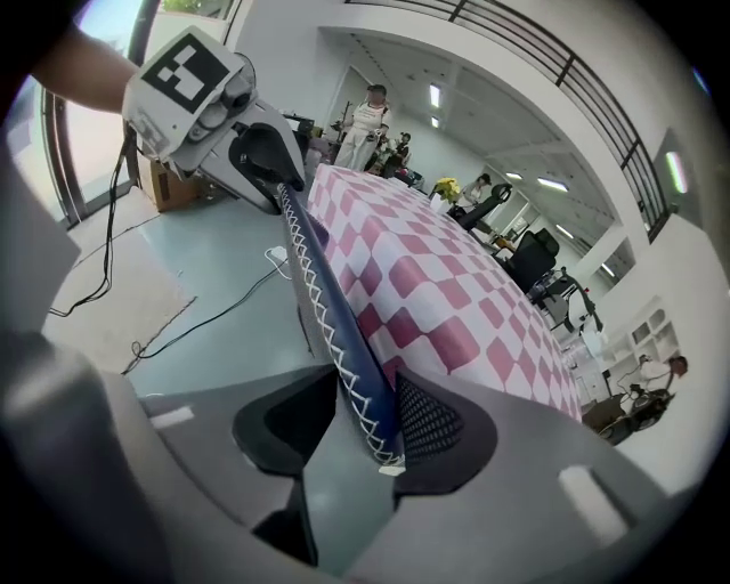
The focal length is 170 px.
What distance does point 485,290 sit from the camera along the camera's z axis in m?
0.38

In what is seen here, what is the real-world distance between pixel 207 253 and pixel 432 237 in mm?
1340

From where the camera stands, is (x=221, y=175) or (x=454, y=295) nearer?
(x=221, y=175)

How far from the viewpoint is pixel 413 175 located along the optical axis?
5.35 meters

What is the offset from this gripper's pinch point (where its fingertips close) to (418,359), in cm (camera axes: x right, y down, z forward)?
(10.9, 8.7, 19.6)

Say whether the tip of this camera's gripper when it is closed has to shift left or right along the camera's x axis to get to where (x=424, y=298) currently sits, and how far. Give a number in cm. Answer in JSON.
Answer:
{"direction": "right", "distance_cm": 10.9}

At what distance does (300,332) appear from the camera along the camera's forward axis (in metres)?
0.89

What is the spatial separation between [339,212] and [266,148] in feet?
1.09

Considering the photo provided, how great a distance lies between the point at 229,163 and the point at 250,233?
138.0 cm

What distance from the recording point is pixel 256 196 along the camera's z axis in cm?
14.7

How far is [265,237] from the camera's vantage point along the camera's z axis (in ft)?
4.06

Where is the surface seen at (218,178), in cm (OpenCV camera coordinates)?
(-13.5, -10.0, 11.5)

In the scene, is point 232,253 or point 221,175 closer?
point 221,175

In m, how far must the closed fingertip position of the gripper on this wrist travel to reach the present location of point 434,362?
0.22

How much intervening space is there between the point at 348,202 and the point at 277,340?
749mm

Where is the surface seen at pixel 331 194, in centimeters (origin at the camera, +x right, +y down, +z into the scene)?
(-10.4, -29.2, 50.7)

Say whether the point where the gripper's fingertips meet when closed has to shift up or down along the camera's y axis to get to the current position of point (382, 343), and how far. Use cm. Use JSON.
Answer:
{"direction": "down", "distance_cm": 8.3}

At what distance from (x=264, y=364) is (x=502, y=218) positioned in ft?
22.60

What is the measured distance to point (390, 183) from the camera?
2.289 feet

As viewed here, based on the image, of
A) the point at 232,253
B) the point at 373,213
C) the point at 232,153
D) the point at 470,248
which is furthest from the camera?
the point at 232,253

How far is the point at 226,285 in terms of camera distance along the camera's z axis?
33.82 inches

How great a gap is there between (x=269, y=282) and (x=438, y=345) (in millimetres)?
1044

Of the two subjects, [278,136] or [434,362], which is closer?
[278,136]

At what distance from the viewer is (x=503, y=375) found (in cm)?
21.4

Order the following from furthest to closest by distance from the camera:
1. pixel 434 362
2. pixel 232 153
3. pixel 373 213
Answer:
pixel 373 213 → pixel 434 362 → pixel 232 153

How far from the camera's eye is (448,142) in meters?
4.24

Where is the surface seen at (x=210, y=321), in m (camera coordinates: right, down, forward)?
(-0.789, 0.182, 0.702)
